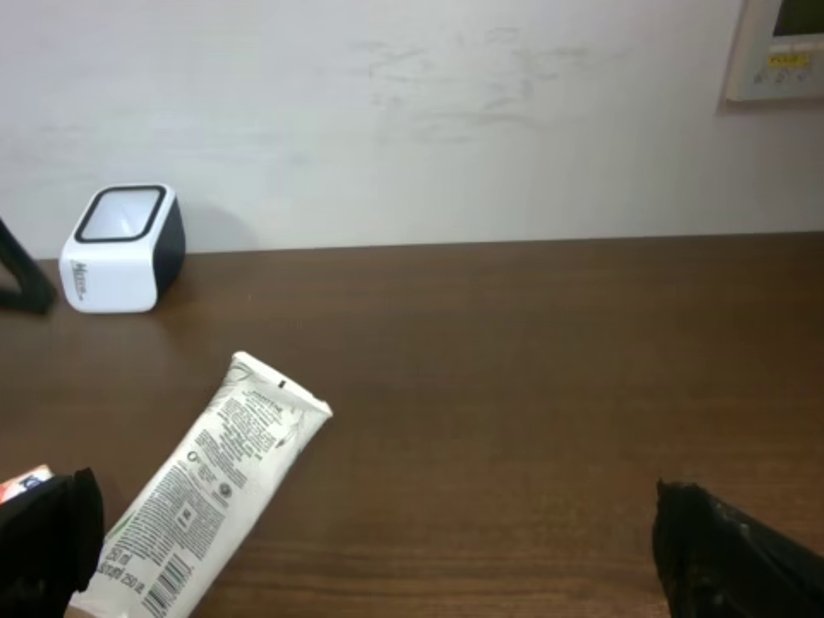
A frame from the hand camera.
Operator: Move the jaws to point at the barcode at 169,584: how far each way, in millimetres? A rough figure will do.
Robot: Roughly 85 mm left and 137 mm down.
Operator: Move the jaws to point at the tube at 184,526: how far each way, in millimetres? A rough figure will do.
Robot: Roughly 84 mm left and 129 mm down.
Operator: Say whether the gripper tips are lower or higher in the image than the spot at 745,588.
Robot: The gripper tips are higher in the image.
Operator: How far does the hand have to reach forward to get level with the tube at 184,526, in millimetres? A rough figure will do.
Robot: 120 mm forward.
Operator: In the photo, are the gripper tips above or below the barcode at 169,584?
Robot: The gripper tips appear above the barcode at 169,584 in the photo.
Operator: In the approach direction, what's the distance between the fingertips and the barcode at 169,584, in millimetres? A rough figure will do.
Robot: Approx. 95 mm.
